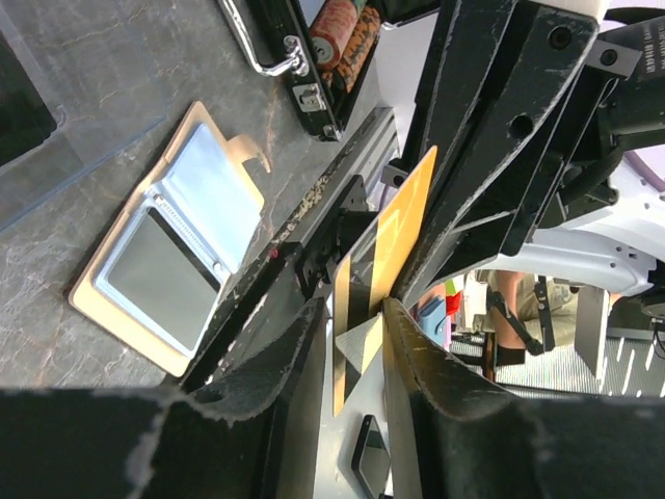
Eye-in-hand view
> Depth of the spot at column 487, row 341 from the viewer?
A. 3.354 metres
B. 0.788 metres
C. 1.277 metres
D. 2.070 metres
A. 3.354 metres
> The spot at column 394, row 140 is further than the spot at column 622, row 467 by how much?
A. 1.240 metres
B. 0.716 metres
B. 0.716 metres
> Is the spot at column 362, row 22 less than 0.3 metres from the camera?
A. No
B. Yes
A. No
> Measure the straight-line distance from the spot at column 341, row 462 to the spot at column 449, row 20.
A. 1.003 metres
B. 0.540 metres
B. 0.540 metres
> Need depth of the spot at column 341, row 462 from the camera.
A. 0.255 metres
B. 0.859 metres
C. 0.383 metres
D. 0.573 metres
D. 0.573 metres
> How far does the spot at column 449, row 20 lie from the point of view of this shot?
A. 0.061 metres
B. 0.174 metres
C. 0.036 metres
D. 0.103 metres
B. 0.174 metres
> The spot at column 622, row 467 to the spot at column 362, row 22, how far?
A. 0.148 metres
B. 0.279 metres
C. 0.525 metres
C. 0.525 metres
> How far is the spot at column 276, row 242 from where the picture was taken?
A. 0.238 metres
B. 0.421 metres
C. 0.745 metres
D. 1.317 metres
B. 0.421 metres
